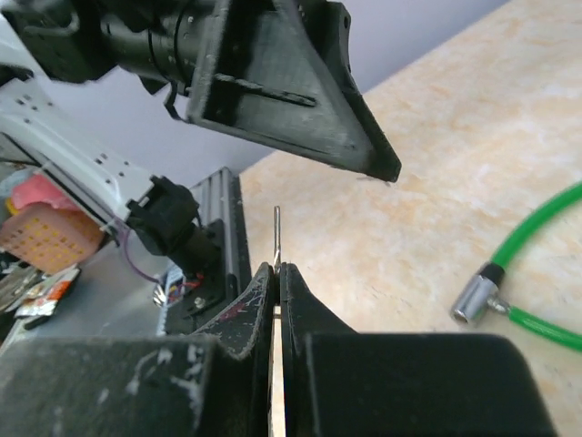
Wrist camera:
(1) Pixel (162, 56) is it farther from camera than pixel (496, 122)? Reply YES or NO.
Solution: NO.
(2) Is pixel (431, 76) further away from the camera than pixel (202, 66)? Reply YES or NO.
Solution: YES.
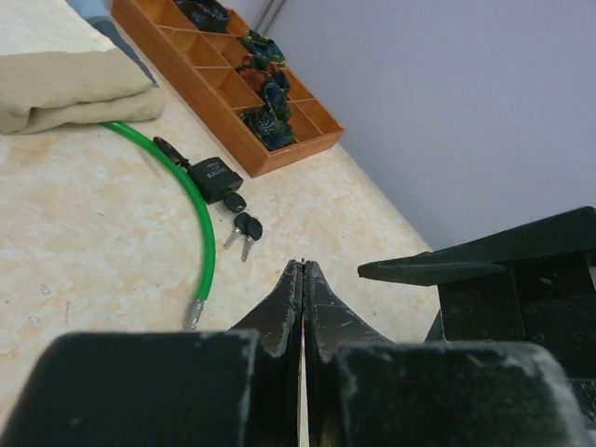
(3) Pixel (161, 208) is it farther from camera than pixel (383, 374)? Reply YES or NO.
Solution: YES.
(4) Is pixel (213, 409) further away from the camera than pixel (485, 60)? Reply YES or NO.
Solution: NO.
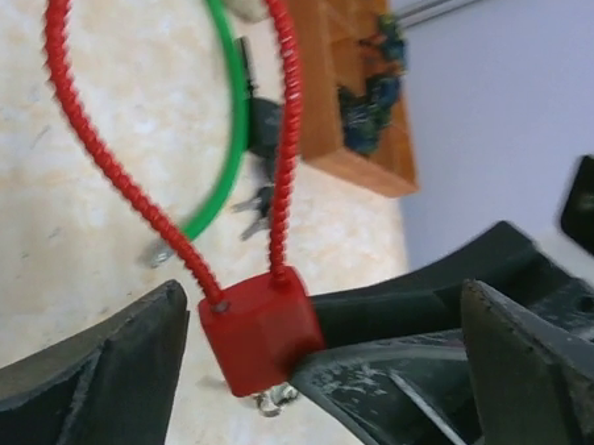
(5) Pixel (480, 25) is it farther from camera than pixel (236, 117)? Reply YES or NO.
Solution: YES.
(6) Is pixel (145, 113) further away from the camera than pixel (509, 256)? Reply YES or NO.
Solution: YES.
